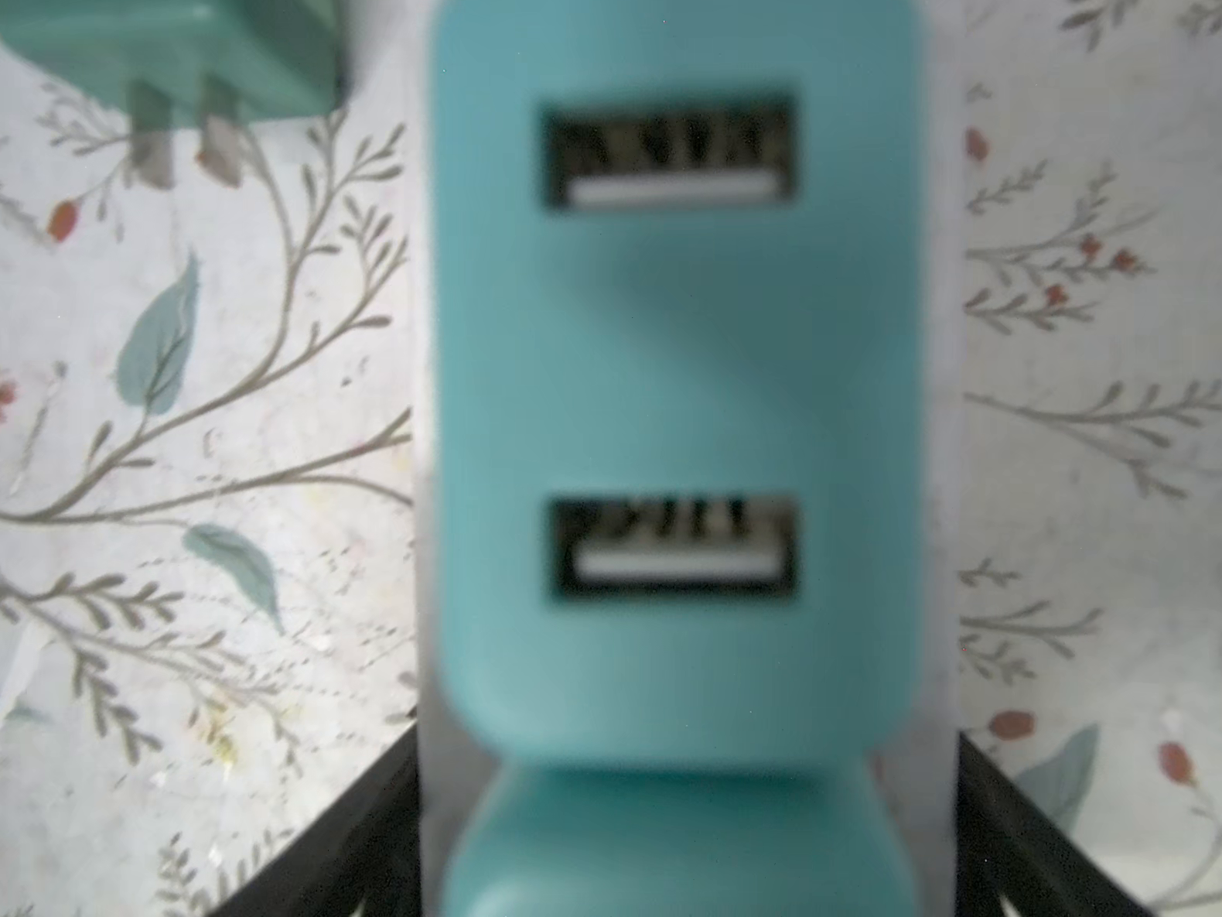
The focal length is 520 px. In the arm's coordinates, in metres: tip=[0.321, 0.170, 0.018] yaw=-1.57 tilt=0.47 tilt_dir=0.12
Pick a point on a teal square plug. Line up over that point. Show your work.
Teal square plug: at (133, 44)
Going straight down, the gripper lands at: (683, 711)
Error right in the image ≈ -0.081 m
Error up in the image ≈ 0.107 m
Image right, in the arm's axes = (cos(yaw), sin(yaw)) = (cos(-1.57), sin(-1.57)) = (0.001, -1.000)
Image up, in the arm's axes = (-sin(yaw), cos(yaw)) = (1.000, 0.001)
Move = error right × image right + error up × image up = -0.081 × (0.001, -1.000) + 0.107 × (1.000, 0.001) = (0.107, 0.081) m
New position = tip + move = (0.321, 0.170) + (0.107, 0.081) = (0.428, 0.251) m
Length of the move = √(0.107² + 0.081²) = 0.134 m
Already lined up (within 0.02 m)? 0.134 ≥ 0.02, so no
